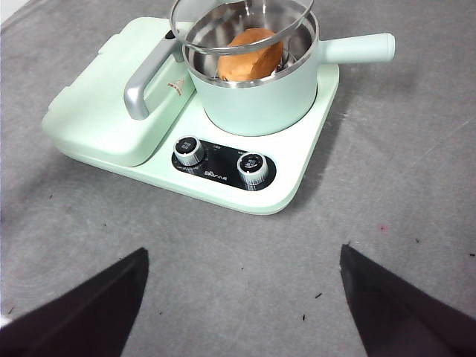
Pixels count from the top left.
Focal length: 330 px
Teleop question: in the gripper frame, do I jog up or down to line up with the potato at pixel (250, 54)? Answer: In the gripper frame, pointing straight at the potato at pixel (250, 54) requires the gripper to move up.
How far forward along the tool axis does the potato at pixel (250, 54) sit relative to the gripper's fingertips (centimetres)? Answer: About 29.1 centimetres.
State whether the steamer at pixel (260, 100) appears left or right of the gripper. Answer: Easy: right.
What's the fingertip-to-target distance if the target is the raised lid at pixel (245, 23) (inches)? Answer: About 14.3 inches.
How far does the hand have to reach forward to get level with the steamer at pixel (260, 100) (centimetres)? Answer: 26.3 centimetres from the fingertips.
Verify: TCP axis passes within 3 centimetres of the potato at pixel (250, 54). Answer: No
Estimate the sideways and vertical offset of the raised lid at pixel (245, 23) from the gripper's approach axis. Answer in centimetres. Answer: It's 0.2 centimetres to the right and 9.9 centimetres up.
